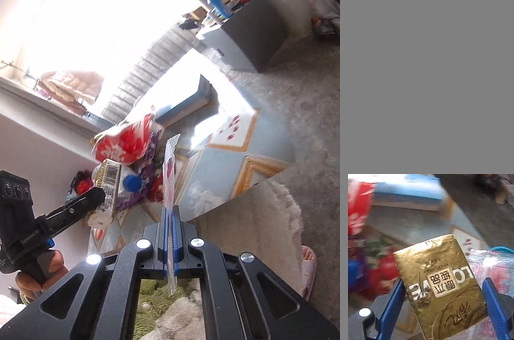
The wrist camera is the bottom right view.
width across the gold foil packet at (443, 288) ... 1.9 inches
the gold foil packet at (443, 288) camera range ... 4.2 inches
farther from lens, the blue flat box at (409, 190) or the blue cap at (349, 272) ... The blue flat box
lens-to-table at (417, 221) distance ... 10.5 inches
